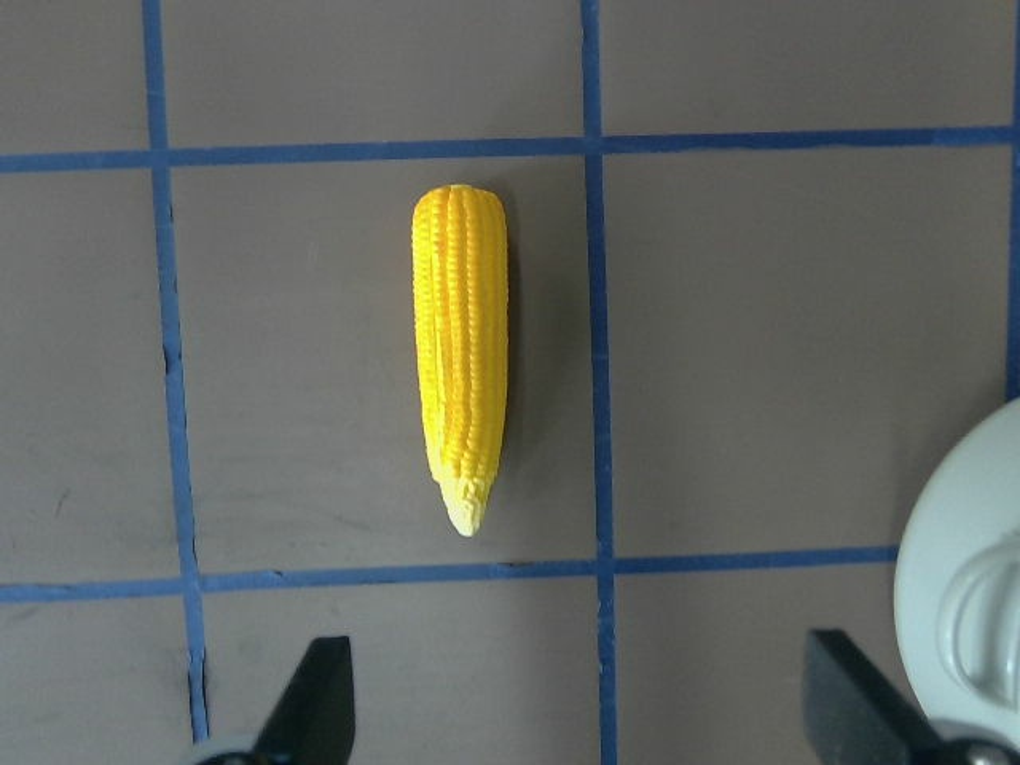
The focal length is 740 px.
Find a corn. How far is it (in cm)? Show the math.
Location: (458, 230)
Endpoints: (460, 185), (460, 533)
Size in the image = 533 − 185 = 348 px
Real size ≈ 18.5 cm
Depth = focal length × real size / size in the image = 740 × 18.5 / 348 = 39.3 cm
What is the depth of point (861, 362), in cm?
42.6
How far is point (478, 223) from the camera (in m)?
0.38
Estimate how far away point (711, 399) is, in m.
0.43
